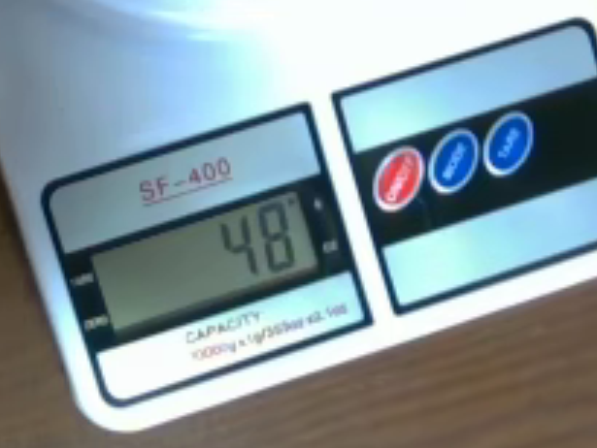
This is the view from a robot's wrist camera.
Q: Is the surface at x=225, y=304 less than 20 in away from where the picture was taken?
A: yes
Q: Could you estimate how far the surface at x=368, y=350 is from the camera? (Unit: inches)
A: ~9.3 in
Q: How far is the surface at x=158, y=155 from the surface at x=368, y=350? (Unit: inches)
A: ~2.7 in
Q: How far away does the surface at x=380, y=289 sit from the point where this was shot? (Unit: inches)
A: ~9.4 in
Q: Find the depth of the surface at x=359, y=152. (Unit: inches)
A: ~9.4 in
